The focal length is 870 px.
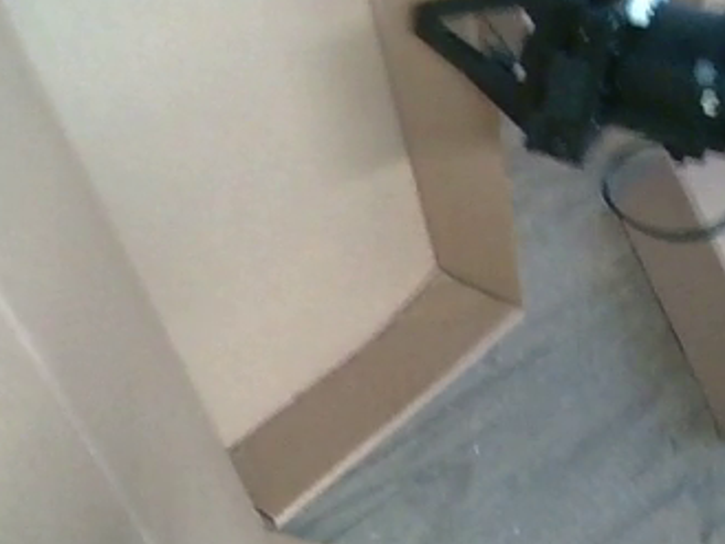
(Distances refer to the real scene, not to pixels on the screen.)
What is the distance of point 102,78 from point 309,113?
0.108m

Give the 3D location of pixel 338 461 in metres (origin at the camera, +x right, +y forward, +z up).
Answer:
(-0.012, 0.427, -0.095)

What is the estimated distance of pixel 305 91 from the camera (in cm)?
41.1

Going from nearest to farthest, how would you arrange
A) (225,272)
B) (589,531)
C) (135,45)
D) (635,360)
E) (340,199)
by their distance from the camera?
(135,45)
(225,272)
(340,199)
(589,531)
(635,360)

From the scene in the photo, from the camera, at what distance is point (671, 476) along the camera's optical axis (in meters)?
0.528

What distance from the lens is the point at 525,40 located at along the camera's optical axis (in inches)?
14.73

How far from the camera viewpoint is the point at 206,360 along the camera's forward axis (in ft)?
1.350

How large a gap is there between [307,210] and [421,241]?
9.1 cm

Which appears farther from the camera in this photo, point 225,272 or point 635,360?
point 635,360

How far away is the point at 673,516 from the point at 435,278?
0.682 feet

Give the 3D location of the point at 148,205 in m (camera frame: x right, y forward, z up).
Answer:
(-0.089, 0.367, 0.027)

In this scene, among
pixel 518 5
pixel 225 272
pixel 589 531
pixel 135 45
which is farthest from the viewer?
pixel 589 531

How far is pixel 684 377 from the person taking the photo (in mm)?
573

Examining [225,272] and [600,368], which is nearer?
[225,272]

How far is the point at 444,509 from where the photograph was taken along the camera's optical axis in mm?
462

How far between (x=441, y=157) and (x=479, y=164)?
0.023 metres

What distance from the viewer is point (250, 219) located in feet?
1.336

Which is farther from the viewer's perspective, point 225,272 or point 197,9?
point 225,272

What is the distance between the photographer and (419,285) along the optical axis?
19.94 inches

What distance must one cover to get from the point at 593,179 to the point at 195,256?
352mm

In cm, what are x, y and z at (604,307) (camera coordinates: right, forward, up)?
(16.3, 57.8, -2.4)

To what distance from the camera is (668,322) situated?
1.941 ft

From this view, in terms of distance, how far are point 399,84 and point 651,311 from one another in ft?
0.863
